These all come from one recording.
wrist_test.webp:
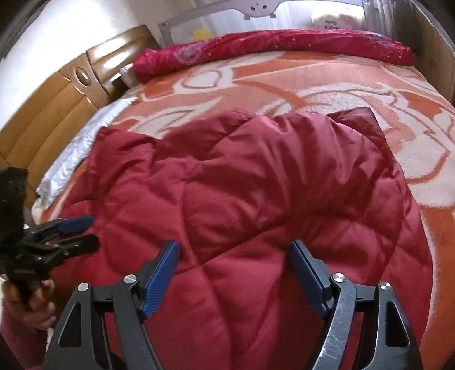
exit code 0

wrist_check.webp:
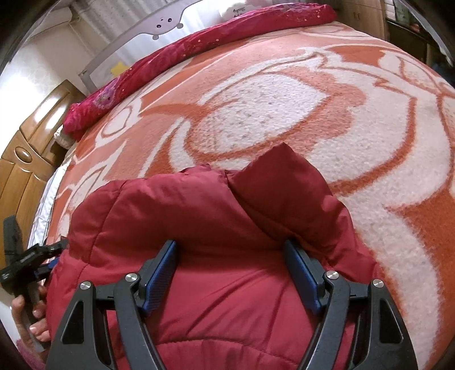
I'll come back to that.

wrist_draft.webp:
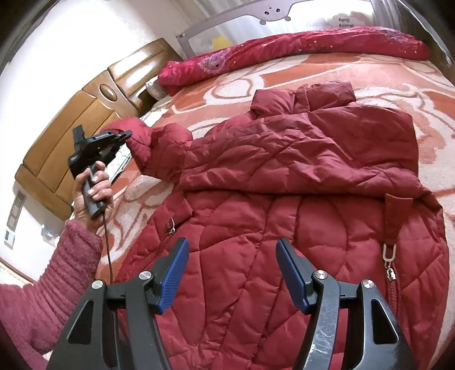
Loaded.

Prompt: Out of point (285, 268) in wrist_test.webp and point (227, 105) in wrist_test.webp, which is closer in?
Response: point (285, 268) in wrist_test.webp

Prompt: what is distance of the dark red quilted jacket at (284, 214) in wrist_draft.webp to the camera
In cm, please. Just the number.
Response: 20.2

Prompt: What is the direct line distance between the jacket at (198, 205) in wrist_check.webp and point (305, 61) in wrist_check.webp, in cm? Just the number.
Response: 38.7

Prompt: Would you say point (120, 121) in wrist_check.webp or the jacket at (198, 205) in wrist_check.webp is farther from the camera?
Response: point (120, 121) in wrist_check.webp

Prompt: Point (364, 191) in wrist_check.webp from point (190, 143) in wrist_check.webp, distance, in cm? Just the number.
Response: 23.8

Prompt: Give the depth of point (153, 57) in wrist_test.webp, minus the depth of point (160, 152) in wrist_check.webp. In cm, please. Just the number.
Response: 64.8

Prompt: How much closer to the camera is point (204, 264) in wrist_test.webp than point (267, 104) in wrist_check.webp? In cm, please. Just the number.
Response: 12.2

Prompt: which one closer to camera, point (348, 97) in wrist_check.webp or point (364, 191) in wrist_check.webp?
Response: point (364, 191) in wrist_check.webp

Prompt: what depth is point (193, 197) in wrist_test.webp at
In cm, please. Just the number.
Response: 14.3

